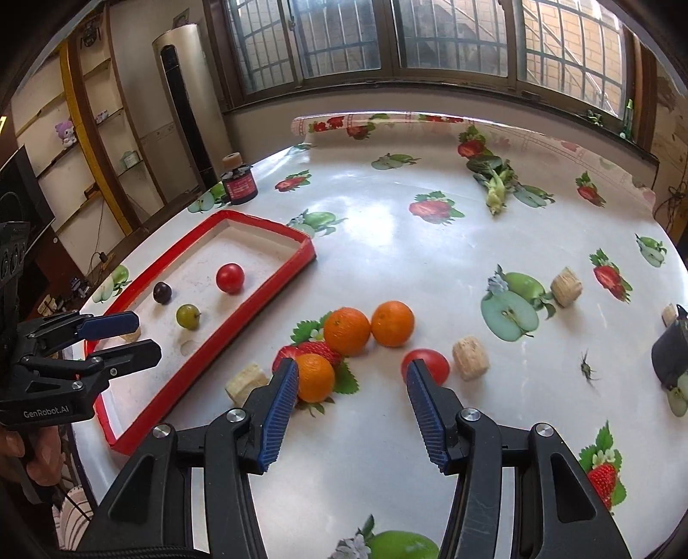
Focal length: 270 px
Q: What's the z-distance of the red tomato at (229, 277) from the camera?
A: 25.2 centimeters
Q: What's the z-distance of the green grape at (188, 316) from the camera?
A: 23.1 centimeters
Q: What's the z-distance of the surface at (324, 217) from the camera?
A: 34.5 centimeters
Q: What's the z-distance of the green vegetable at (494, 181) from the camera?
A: 33.3 centimeters
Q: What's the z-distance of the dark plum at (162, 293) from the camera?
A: 26.7 centimeters
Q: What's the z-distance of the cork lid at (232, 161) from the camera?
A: 37.6 centimeters
